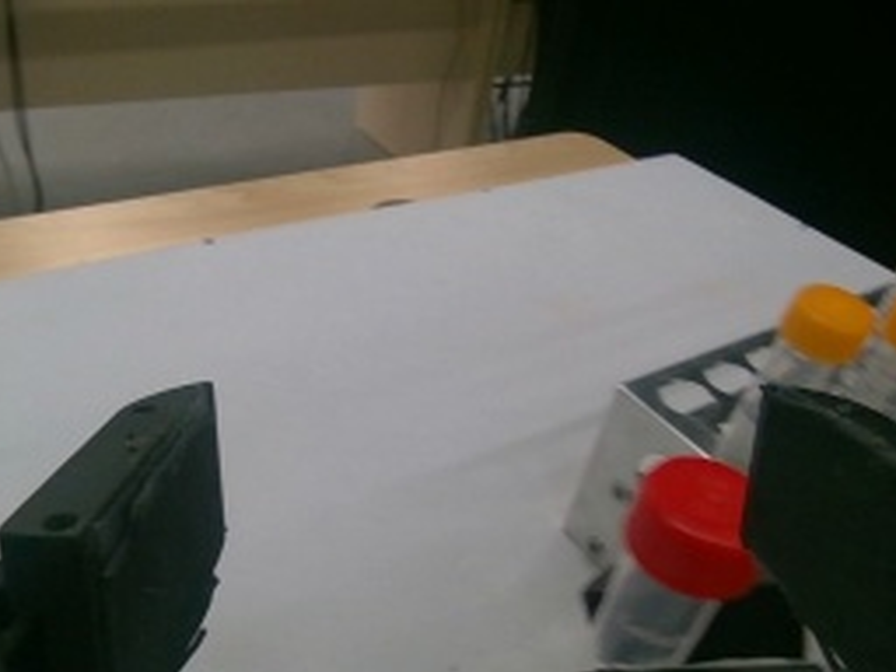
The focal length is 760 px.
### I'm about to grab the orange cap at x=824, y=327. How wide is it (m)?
0.020 meters

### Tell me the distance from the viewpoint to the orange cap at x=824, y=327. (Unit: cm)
Maybe 18.9 centimeters.

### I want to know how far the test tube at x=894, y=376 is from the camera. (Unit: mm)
Roughly 203 millimeters.

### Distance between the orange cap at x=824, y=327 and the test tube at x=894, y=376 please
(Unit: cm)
~3.2 centimeters

